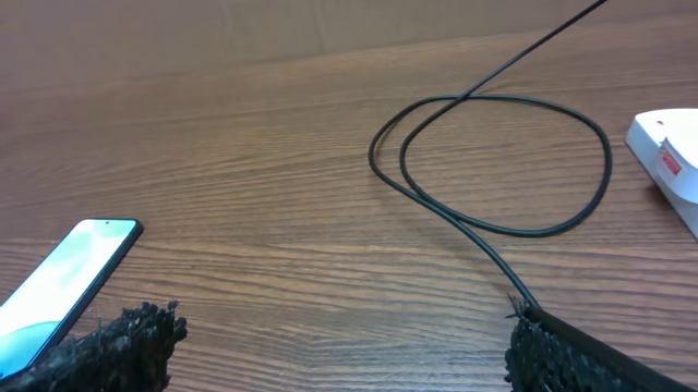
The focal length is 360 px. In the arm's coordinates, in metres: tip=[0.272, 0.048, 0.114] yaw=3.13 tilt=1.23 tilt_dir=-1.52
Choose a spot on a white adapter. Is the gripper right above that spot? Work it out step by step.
White adapter: pixel (660, 151)
Going straight down, the gripper lands: below the image
Gap right in the image ≈ 0.197 m
Gap up in the image ≈ 0.145 m
Image right, in the arm's axes = (cos(yaw), sin(yaw)) = (cos(3.13), sin(3.13)) = (-1.000, 0.012)
Image up, in the arm's axes = (-sin(yaw), cos(yaw)) = (-0.012, -1.000)
Move = gap right * image right + gap up * image up = 0.197 * (-1.000, 0.012) + 0.145 * (-0.012, -1.000) = (-0.199, -0.143) m
Goal = tip + move = (0.272, 0.048) + (-0.199, -0.143) = (0.073, -0.095) m
Distance to move = sqrt((-0.199)^2 + (-0.143)^2) = 0.245 m
Lined up (within 0.02 m)? 0.245 >= 0.02, so no
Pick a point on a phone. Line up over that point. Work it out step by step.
Phone: pixel (41, 309)
Going straight down, the gripper lands: below the image
Gap right in the image ≈ -0.265 m
Gap up in the image ≈ 0.088 m
Image right, in the arm's axes = (cos(yaw), sin(yaw)) = (cos(3.13), sin(3.13)) = (-1.000, 0.012)
Image up, in the arm's axes = (-sin(yaw), cos(yaw)) = (-0.012, -1.000)
Move = gap right * image right + gap up * image up = -0.265 * (-1.000, 0.012) + 0.088 * (-0.012, -1.000) = (0.264, -0.091) m
Goal = tip + move = (0.272, 0.048) + (0.264, -0.091) = (0.536, -0.043) m
Distance to move = sqrt(0.264^2 + (-0.091)^2) = 0.279 m
Already lined up (within 0.02 m)? 0.279 >= 0.02, so no
